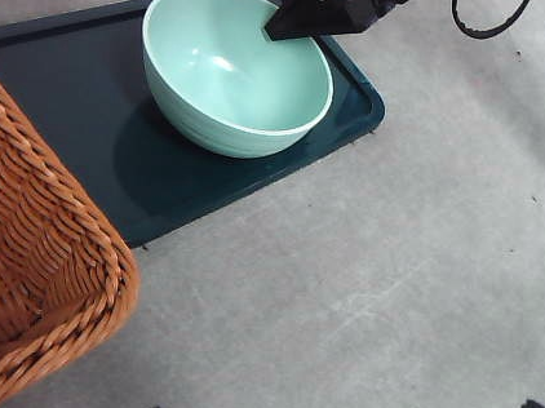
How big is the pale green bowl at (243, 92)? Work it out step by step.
True size ~ 12.0 cm
Edges: (153, 2), (302, 136)
Size in the image = sqrt((302 - 153)**2 + (136 - 2)**2) = 200 px
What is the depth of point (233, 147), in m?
0.365
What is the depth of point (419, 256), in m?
0.440
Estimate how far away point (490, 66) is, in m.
0.600
